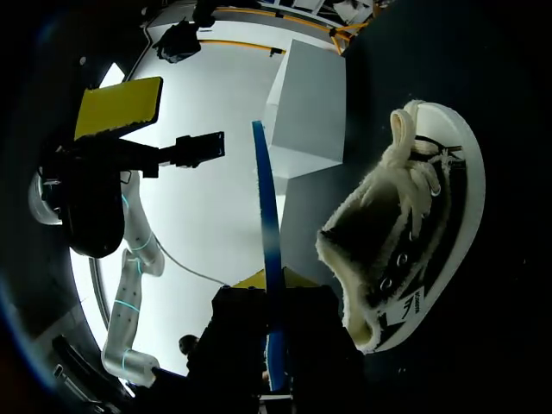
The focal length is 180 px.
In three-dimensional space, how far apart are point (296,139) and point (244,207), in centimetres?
123.6 cm
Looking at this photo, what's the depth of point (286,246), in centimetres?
59.5 cm
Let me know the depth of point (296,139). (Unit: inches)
12.0 in
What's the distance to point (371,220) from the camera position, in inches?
4.3 in
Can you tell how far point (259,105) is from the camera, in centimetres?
141.9 cm
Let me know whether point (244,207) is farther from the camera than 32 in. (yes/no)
Yes
